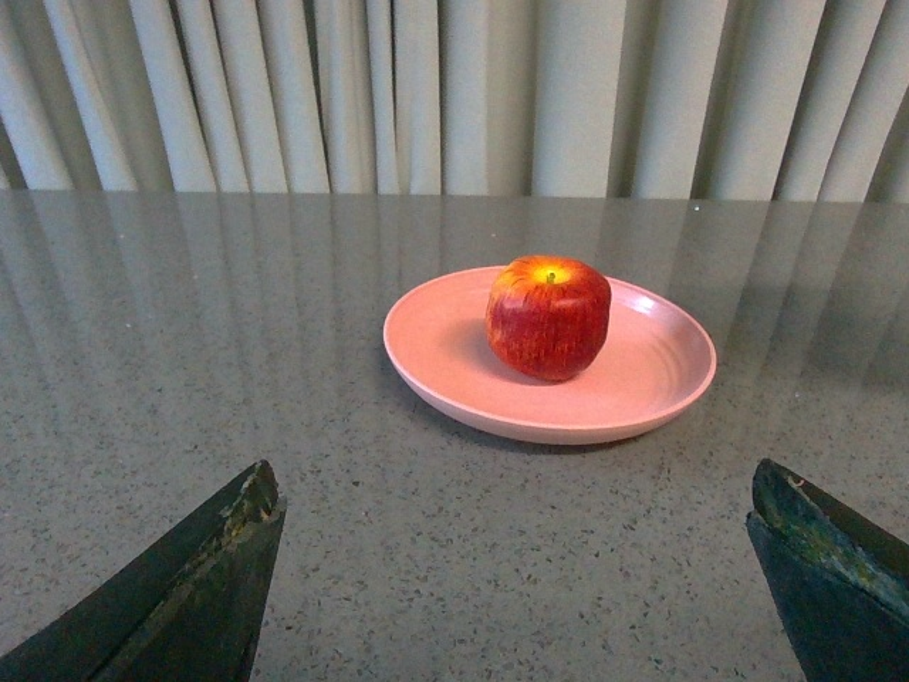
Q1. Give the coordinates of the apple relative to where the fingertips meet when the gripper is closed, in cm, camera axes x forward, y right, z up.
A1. (19.5, 4.0, 4.1)

